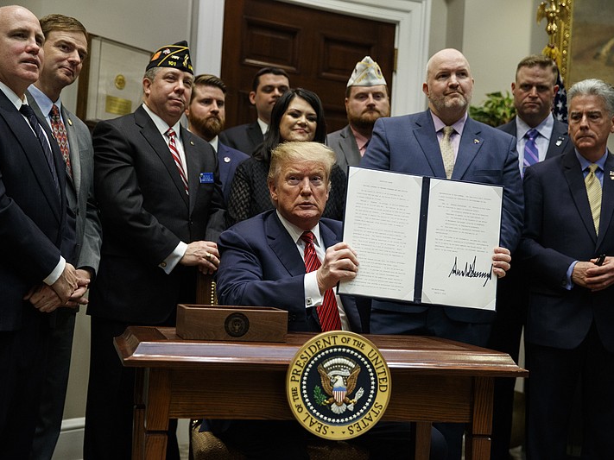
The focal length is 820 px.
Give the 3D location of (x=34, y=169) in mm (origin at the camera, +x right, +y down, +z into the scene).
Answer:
(-897, -199, 2702)

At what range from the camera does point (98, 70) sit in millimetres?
4219

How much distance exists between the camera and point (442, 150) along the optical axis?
3.40m

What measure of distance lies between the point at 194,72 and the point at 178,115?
1615mm

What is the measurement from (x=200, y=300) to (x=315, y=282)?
2.61 ft

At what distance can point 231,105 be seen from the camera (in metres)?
5.53

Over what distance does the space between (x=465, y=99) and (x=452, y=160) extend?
274mm

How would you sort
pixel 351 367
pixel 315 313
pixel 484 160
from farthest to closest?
1. pixel 484 160
2. pixel 315 313
3. pixel 351 367

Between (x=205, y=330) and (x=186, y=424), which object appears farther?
(x=186, y=424)

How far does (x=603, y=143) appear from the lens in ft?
12.0

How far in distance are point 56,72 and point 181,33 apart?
1754mm

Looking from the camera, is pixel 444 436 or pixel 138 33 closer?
pixel 444 436

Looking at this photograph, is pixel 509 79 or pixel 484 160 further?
pixel 509 79

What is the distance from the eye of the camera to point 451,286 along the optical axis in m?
2.70

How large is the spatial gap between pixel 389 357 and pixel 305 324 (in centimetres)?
49

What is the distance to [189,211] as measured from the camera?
11.4 ft

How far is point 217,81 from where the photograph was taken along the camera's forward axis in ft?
14.6

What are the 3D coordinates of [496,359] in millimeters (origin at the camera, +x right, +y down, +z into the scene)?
(525, 358, 2277)

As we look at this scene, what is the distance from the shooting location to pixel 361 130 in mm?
4302

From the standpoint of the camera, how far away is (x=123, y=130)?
3454mm

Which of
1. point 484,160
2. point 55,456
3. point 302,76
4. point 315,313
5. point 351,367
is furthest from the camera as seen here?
point 302,76

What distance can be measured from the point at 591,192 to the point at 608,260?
0.36 meters

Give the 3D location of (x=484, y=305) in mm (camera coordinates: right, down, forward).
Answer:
(586, 249, 2729)
